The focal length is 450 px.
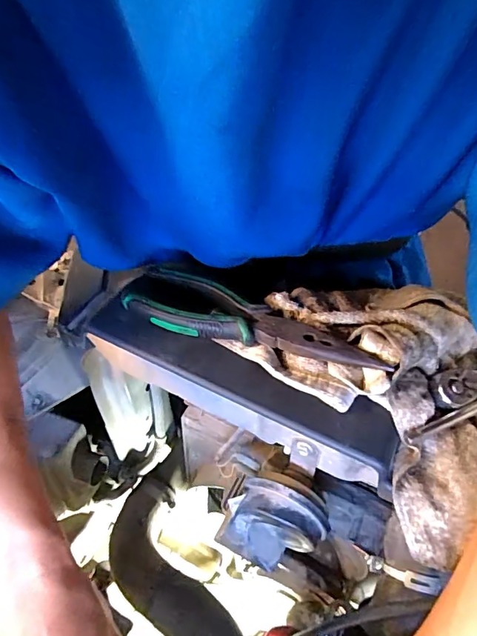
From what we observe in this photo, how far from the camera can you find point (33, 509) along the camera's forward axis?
0.283m

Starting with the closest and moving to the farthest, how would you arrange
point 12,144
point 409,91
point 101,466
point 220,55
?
point 220,55
point 409,91
point 12,144
point 101,466

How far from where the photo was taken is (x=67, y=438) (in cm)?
52.9

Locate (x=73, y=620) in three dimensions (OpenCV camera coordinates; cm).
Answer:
(-9.9, 18.2, 27.2)

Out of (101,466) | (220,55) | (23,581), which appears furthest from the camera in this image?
(101,466)

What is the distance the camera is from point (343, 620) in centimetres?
37.9

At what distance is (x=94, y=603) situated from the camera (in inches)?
11.33

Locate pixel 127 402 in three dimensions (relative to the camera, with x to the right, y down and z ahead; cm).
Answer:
(-12.3, 9.3, 49.9)

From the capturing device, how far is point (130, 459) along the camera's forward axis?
2.000ft

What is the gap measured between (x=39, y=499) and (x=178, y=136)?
0.776 feet

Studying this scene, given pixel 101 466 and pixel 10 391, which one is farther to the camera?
pixel 101 466

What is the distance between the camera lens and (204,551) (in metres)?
0.833

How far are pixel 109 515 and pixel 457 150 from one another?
2.106 ft

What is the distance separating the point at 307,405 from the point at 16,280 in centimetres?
21.8

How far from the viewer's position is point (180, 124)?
219mm

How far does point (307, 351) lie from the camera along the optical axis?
295 mm

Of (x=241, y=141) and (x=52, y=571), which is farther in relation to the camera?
(x=52, y=571)

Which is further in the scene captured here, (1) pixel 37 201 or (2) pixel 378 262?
(2) pixel 378 262

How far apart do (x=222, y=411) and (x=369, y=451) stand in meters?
0.149

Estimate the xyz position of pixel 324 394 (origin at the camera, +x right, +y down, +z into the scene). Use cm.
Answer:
(5.4, 4.8, 28.5)

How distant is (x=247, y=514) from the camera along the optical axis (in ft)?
1.178

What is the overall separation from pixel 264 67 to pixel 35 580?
1.002 feet

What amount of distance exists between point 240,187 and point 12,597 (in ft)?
0.912
